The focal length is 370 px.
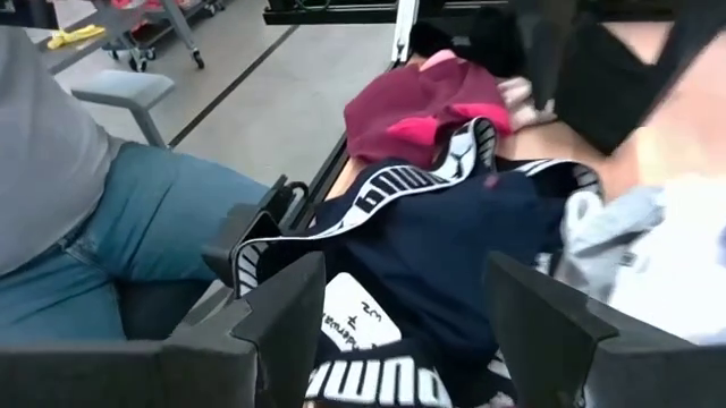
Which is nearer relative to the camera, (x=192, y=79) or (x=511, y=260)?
(x=511, y=260)

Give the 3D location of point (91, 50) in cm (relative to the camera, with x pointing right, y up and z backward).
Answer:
(-154.8, 86.8, -202.8)

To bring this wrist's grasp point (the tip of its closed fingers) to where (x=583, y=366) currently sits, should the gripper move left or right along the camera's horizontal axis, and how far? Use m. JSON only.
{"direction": "right", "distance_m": 0.026}

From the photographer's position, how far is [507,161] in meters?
0.301

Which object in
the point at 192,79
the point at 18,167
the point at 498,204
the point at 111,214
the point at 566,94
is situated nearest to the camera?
the point at 498,204

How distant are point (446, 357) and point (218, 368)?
0.159 m

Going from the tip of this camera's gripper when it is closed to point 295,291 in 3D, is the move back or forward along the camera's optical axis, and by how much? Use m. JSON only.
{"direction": "back", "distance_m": 0.031}

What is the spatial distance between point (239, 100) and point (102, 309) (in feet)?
5.697

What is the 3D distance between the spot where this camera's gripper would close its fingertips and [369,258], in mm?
106

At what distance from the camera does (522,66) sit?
1.185 ft

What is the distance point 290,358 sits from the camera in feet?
0.246

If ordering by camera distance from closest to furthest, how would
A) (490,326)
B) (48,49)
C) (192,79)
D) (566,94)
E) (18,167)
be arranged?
(490,326) < (566,94) < (18,167) < (48,49) < (192,79)

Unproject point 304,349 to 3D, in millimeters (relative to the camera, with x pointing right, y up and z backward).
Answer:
(-15, -33, -85)

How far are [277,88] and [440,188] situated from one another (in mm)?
2099

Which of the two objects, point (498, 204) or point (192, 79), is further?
point (192, 79)

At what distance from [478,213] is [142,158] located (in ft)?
2.246

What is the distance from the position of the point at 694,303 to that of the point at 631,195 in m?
0.063

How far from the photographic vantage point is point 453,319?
187 millimetres

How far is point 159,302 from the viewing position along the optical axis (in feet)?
2.317

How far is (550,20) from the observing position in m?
0.213

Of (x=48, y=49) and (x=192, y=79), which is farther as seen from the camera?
(x=192, y=79)

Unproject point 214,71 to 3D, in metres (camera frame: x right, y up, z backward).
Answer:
(-1.031, 0.899, -2.454)

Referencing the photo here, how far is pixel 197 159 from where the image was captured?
2.433 feet

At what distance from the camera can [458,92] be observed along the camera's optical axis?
1.131ft

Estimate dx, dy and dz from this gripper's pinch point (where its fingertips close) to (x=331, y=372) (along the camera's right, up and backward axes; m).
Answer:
(-0.029, -0.063, -0.071)

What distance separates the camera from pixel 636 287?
0.621ft

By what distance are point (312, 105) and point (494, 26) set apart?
1679mm
